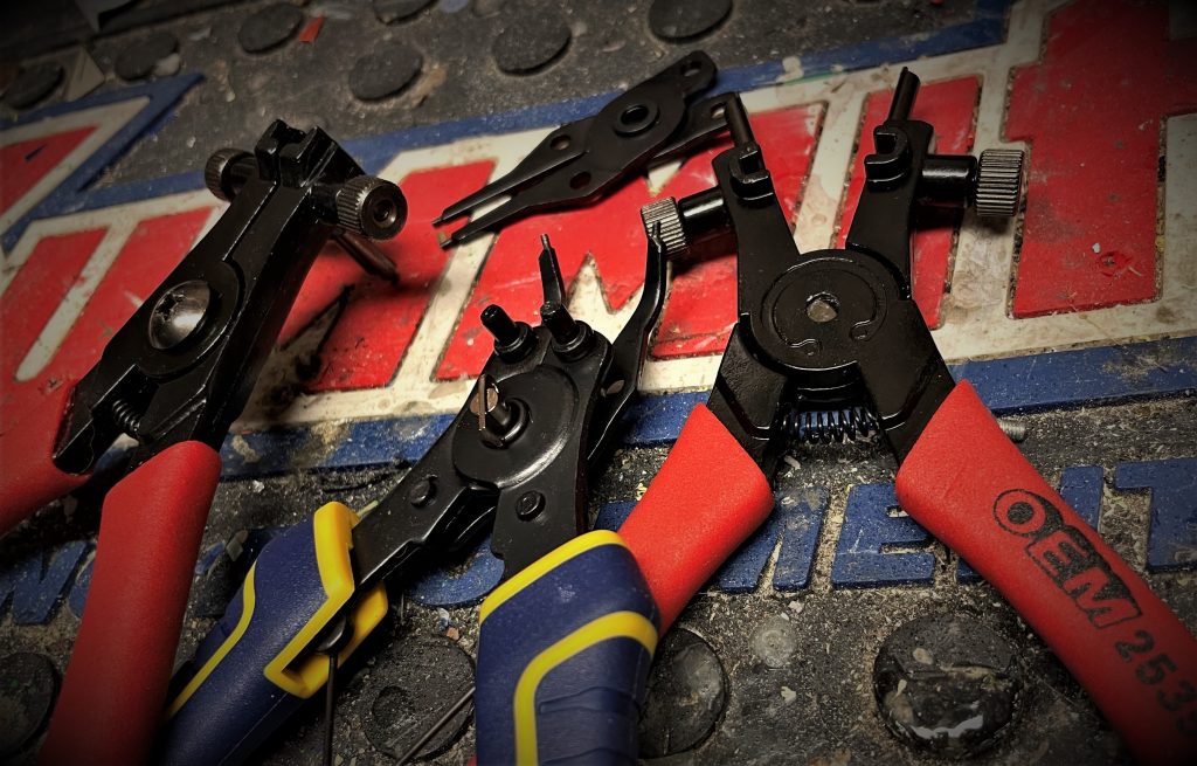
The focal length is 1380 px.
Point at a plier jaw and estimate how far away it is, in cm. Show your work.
Pixel: (829, 297)
Edge pixels: (770, 473), (904, 70)
Apparent span = √((904 − 770)² + (473 − 70)²) = 425 px
Physical span ≈ 9.4 cm
Distance = focal length × physical span ÷ apparent span = 1380 × 9.4 ÷ 425 = 30.5 cm
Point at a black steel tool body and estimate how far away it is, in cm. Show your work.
Pixel: (602, 147)
Edge pixels: (444, 241), (714, 75)
Apparent span = √((714 − 444)² + (241 − 75)²) = 317 px
Physical span ≈ 9.0 cm
Distance = focal length × physical span ÷ apparent span = 1380 × 9.0 ÷ 317 = 39.2 cm
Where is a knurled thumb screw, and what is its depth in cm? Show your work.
Pixel: (371, 207)
Edge pixels: (337, 197), (406, 218)
Apparent span = √((406 − 337)² + (218 − 197)²) = 72 px
Physical span ≈ 1.8 cm
Distance = focal length × physical span ÷ apparent span = 1380 × 1.8 ÷ 72 = 34.5 cm
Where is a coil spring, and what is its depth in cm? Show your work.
Pixel: (830, 425)
Edge pixels: (784, 427), (877, 421)
Apparent span = √((877 − 784)² + (427 − 421)²) = 93 px
Physical span ≈ 2.1 cm
Distance = focal length × physical span ÷ apparent span = 1380 × 2.1 ÷ 93 = 31.2 cm
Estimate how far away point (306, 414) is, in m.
0.370
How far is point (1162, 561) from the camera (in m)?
0.281
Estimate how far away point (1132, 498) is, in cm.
29.1
